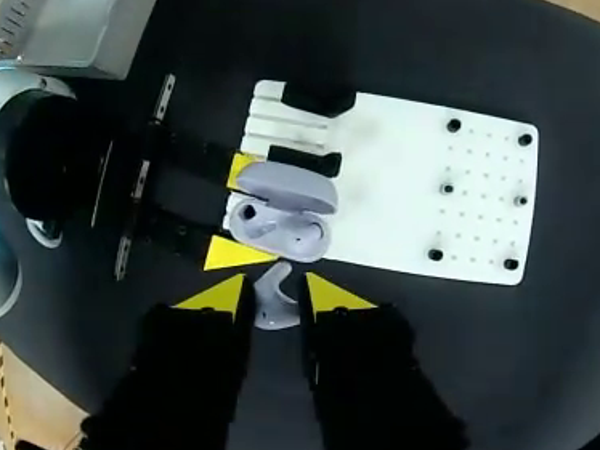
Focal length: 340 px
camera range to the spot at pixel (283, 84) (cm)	31
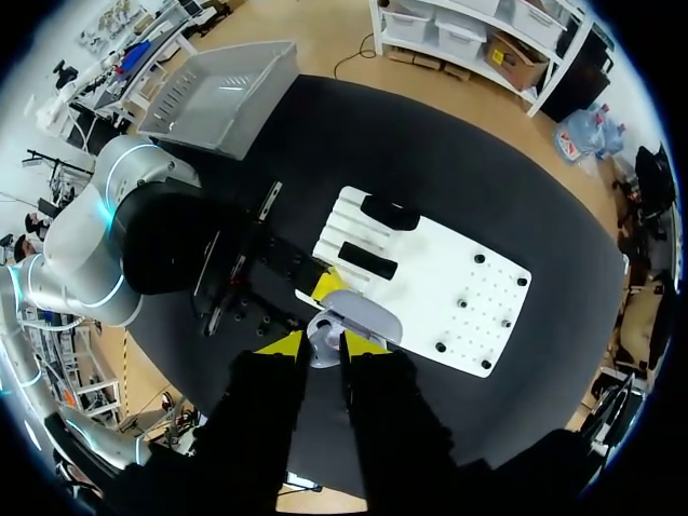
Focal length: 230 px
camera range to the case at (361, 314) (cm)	11
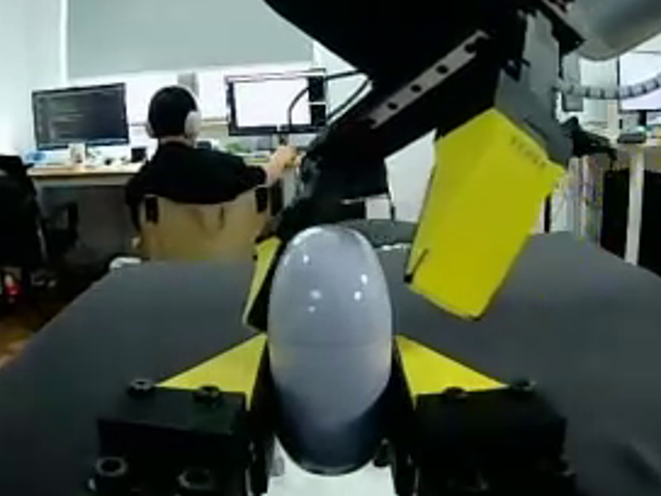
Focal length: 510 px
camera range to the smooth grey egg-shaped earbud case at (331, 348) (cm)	10
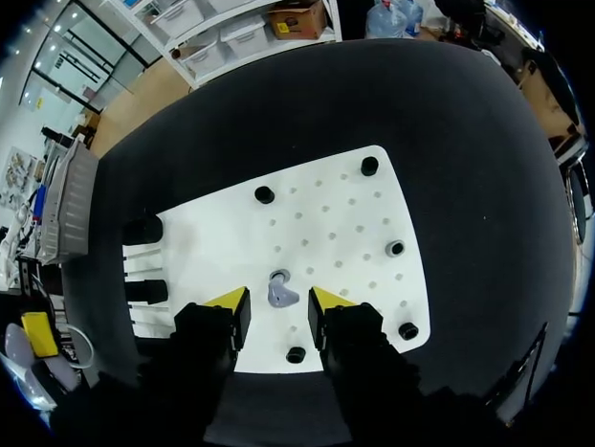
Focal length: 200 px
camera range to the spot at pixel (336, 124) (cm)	16
